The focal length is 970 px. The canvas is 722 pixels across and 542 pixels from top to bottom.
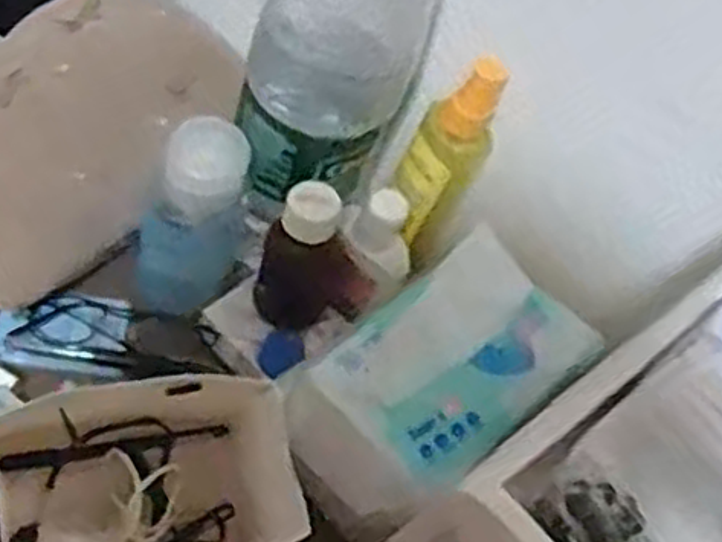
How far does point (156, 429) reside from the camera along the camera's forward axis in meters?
0.538

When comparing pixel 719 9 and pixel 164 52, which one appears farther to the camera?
pixel 719 9

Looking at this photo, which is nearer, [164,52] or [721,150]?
[164,52]

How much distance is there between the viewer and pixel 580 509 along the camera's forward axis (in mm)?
354

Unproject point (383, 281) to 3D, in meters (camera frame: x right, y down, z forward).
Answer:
(0.009, 0.007, 0.618)

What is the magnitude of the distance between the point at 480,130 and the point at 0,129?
287mm

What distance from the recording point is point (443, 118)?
21.71 inches

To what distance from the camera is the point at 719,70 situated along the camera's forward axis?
2.591 feet

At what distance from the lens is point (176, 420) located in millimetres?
535

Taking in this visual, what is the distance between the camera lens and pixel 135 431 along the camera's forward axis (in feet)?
1.741

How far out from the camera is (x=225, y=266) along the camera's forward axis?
0.648m

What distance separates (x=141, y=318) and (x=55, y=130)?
13.5 cm

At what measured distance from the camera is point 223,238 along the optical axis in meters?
0.638

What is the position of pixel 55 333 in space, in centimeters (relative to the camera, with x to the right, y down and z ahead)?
(-19.8, 4.1, 60.6)

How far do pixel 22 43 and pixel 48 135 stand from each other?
0.285ft

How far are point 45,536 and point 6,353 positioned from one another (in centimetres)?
14.8

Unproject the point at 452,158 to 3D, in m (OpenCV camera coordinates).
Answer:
(0.044, -0.062, 0.564)

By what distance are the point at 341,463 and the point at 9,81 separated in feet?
1.046

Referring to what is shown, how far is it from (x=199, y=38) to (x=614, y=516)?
42.9 cm

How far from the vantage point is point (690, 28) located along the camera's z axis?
0.785 meters
